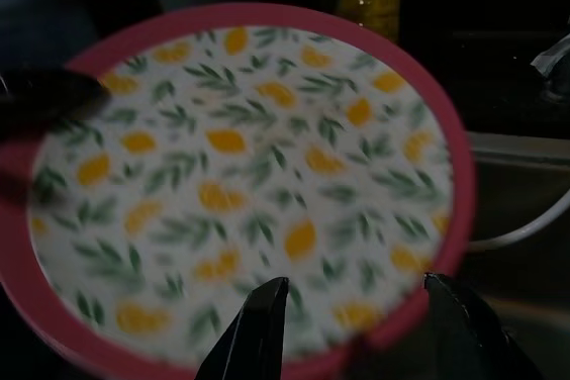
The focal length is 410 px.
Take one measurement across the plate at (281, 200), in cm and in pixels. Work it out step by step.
Actual size ~ 21.0 cm
Edge pixels: (29, 196), (472, 204)
Size in pixels = sqrt((472 - 29)**2 + (204 - 196)**2) = 443 px
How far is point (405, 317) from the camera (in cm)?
16.7
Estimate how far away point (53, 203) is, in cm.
19.2
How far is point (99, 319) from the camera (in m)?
0.163
